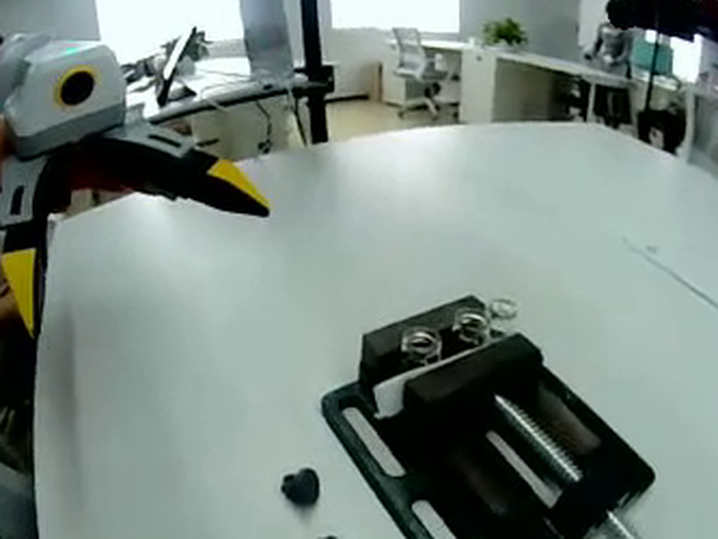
pixel of the vise	column 492, row 445
more distant of the spot at pixel column 632, row 141 / the spot at pixel column 35, row 399	spot at pixel column 632, row 141
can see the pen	No.
